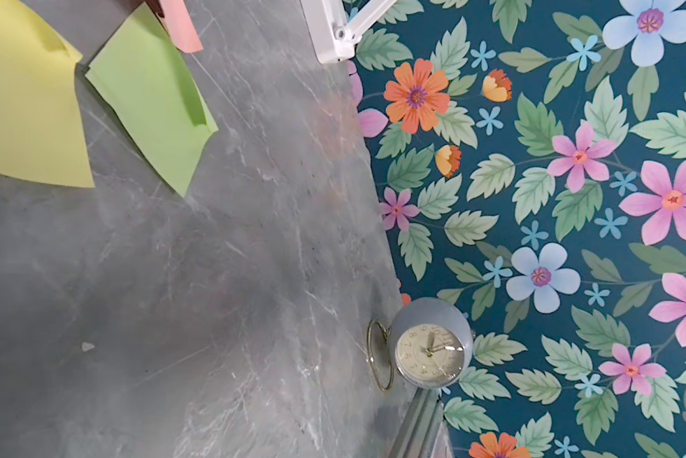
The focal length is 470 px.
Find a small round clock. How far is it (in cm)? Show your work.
Pixel: (429, 329)
Edge pixels: (390, 345), (472, 340)
Size in the image = √((472 − 390)² + (345 − 340)²) = 82 px
Physical size ≈ 8.2 cm
Distance = focal length × physical size ÷ size in the image = 470 × 8.2 ÷ 82 = 47.0 cm
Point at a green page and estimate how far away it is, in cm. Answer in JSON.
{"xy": [140, 75], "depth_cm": 25.0}
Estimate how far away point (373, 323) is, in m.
0.508
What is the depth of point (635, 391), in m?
0.607
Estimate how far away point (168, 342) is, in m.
0.242
